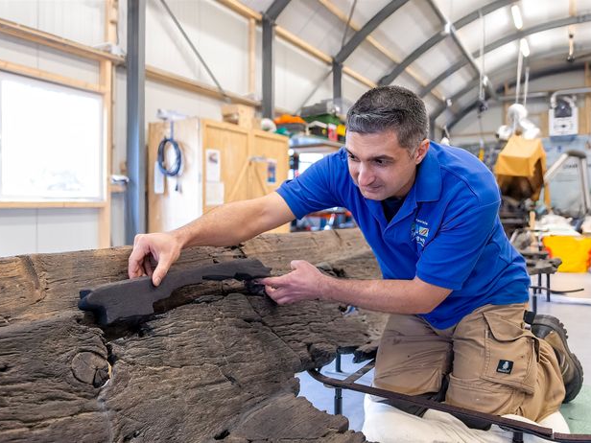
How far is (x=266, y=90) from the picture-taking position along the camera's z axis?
7.01 metres

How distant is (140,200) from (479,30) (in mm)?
9118

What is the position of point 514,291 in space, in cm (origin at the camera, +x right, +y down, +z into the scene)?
(92, 30, 208)

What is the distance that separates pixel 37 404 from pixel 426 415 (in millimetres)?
1486

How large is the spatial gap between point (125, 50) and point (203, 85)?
1.21 m

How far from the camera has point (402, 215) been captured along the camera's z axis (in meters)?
1.80

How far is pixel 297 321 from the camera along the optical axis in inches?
76.8

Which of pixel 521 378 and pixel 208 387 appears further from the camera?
pixel 521 378

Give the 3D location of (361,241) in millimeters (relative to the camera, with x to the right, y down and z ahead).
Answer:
(393, 118, 2944)

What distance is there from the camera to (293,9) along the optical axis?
23.5 feet

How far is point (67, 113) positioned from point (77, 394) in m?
3.89

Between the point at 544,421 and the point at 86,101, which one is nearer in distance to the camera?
the point at 544,421

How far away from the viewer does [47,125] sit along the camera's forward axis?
4.27m

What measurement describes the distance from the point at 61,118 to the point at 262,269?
3399 millimetres

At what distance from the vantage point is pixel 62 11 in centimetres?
428

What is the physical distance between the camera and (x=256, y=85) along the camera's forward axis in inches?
275

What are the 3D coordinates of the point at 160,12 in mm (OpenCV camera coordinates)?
(-1470, -2275, 5325)

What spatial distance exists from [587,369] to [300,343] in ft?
7.65

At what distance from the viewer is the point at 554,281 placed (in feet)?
19.7

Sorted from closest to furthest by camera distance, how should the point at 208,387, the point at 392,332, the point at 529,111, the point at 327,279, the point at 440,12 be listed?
the point at 208,387 → the point at 327,279 → the point at 392,332 → the point at 440,12 → the point at 529,111

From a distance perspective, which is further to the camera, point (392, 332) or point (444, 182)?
point (392, 332)

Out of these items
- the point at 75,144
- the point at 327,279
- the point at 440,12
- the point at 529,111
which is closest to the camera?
the point at 327,279

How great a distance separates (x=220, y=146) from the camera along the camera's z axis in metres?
5.15
